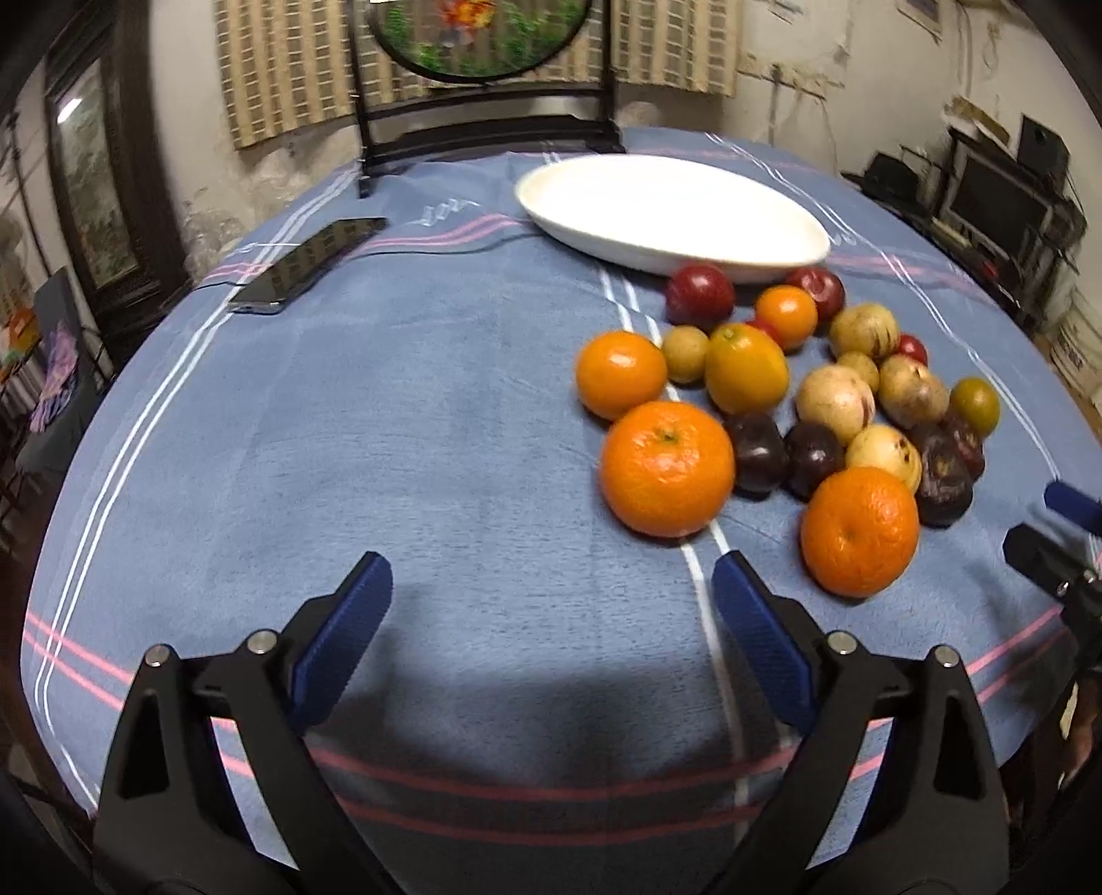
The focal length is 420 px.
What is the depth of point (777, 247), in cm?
29.0
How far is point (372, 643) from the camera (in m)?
0.112
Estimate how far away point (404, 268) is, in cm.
27.2
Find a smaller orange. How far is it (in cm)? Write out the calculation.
Pixel: (621, 367)
Edge pixels: (578, 393), (659, 350)
Span in pixels = √((659 - 578)² + (393 - 350)²) = 92 px
Physical span ≈ 3.6 cm
Distance = focal length · physical span / span in pixels = 420 · 3.6 / 92 = 16.4 cm
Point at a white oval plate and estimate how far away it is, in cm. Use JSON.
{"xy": [645, 213], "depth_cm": 32.5}
